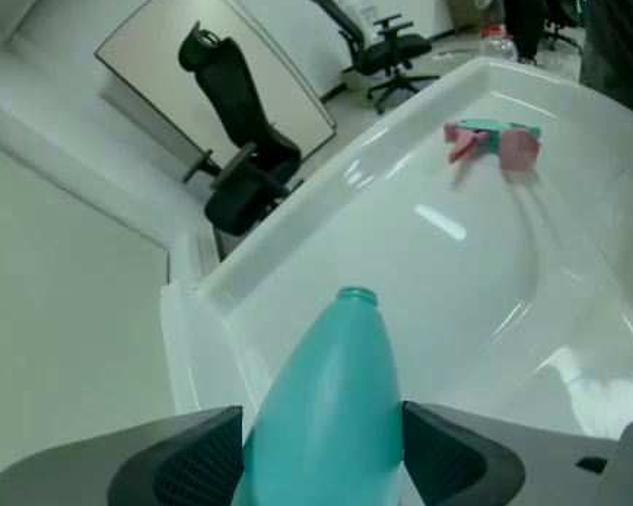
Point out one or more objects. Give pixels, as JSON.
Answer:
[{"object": "teal spray bottle", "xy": [343, 363]}]

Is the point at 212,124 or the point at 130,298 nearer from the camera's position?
the point at 130,298

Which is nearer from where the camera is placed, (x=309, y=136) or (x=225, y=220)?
(x=225, y=220)

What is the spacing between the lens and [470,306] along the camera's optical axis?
141 mm

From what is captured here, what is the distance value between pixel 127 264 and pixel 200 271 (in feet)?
1.399

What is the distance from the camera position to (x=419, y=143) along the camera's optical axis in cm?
22.0

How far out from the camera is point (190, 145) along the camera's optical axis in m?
2.049

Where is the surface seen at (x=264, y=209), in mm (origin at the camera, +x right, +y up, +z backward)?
(-250, 217, -1077)

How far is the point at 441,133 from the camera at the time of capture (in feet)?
0.706

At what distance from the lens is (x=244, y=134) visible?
3.748ft

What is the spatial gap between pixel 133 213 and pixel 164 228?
23.1cm

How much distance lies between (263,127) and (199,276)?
881 mm

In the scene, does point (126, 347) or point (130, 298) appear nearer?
point (126, 347)

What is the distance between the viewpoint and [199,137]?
5.242 ft

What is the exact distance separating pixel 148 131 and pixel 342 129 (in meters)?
1.819

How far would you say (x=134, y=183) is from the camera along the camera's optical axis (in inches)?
51.14

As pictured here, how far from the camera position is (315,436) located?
53mm

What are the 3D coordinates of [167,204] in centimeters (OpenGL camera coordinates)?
(-110.4, 39.5, -149.9)
